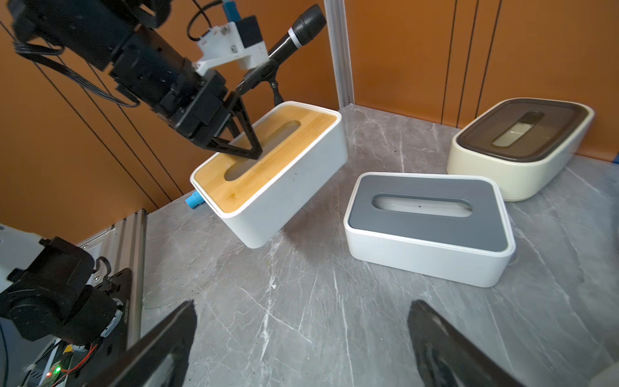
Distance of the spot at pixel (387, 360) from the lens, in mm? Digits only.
227
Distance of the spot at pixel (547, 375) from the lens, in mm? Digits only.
192
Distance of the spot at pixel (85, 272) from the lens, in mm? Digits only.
308
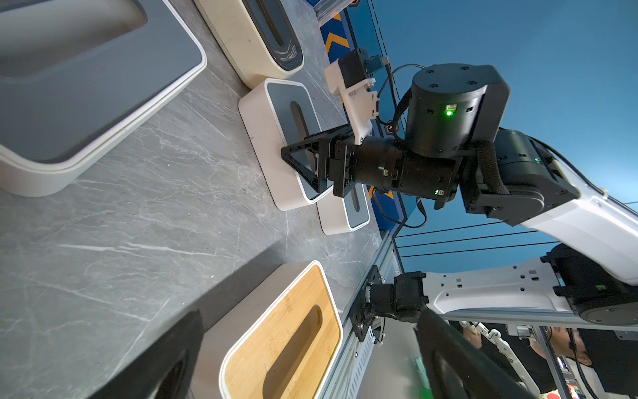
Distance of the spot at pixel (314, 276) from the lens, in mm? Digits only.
309
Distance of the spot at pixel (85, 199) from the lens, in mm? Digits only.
180
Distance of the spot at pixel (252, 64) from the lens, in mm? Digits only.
322
